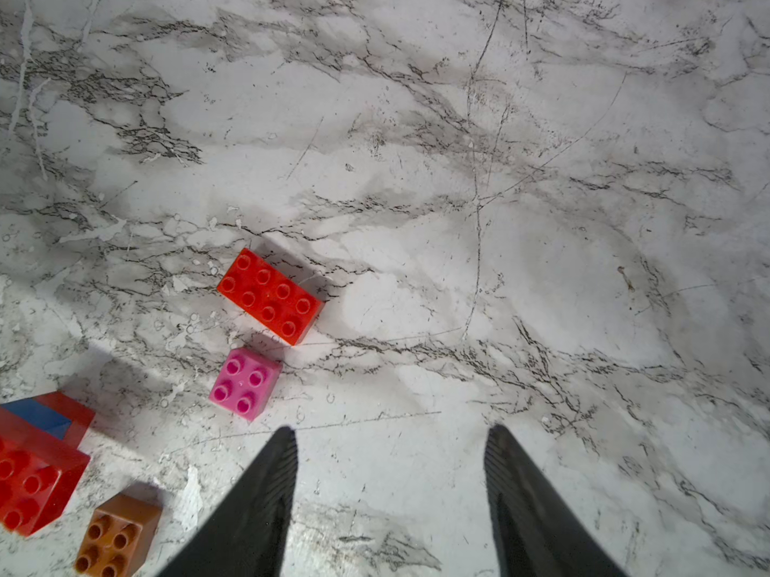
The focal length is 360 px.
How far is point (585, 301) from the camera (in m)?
0.261
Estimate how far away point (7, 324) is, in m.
0.251
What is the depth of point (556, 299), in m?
0.260
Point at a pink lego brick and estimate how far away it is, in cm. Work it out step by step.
Position in the image: (246, 379)
Edge pixels: (221, 370), (269, 395)
Size in pixels = √((269 - 221)² + (395 - 370)²) = 54 px
Actual size ≈ 3.5 cm
Depth = focal length × actual size / size in pixels = 360 × 3.5 / 54 = 23.3 cm
